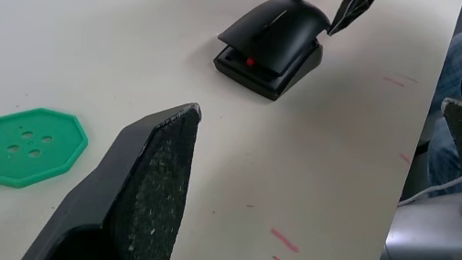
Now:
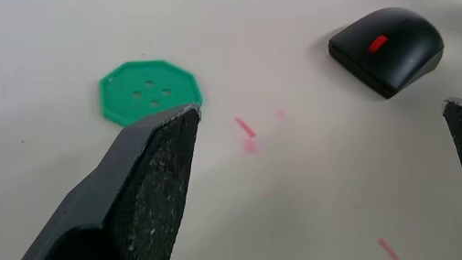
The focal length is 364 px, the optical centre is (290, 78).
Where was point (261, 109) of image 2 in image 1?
hidden
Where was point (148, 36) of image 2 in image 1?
[23, 85]
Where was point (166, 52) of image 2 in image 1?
[45, 99]
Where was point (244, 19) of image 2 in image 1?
[128, 50]
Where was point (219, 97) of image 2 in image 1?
[106, 133]
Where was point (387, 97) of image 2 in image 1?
[274, 99]
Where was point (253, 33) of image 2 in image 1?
[139, 62]
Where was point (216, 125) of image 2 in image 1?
hidden
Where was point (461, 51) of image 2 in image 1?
[343, 43]
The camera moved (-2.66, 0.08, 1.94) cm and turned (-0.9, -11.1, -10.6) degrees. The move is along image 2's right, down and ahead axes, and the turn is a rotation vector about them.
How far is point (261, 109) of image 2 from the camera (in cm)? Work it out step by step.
In image 1: hidden, so can't triangulate
Depth ≈ 19.4 cm
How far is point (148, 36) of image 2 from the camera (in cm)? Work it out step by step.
In image 1: (23, 85)
Lens distortion: too large to triangulate
Depth ≈ 21.3 cm
